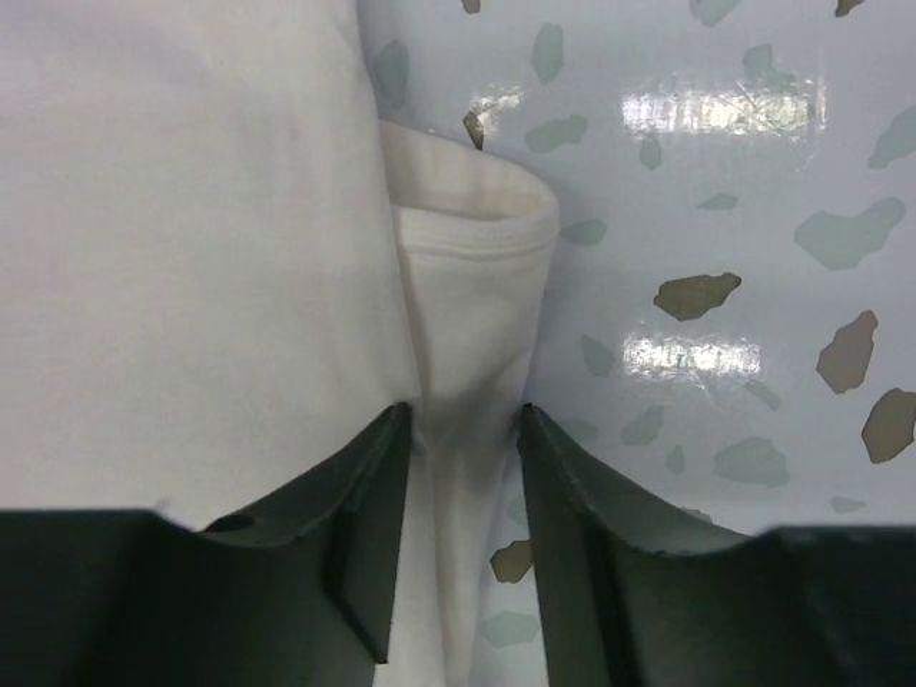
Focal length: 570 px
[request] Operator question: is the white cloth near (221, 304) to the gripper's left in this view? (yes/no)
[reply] Yes
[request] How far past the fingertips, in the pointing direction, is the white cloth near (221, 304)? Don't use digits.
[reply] One inch
